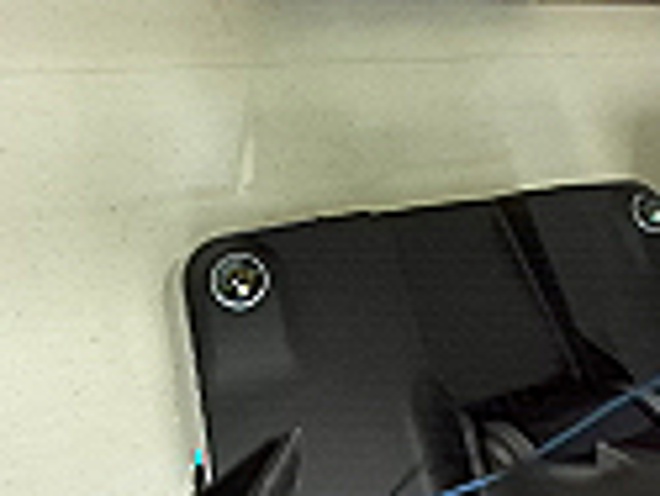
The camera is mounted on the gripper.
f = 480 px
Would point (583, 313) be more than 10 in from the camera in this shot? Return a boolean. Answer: True
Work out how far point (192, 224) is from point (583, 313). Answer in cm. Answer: The distance is about 57.6 cm.
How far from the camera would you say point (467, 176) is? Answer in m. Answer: It's 0.922 m away.
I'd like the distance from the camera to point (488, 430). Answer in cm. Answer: 41.8 cm, roughly.
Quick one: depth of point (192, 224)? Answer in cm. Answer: Close to 77.7 cm.
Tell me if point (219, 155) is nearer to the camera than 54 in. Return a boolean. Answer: True
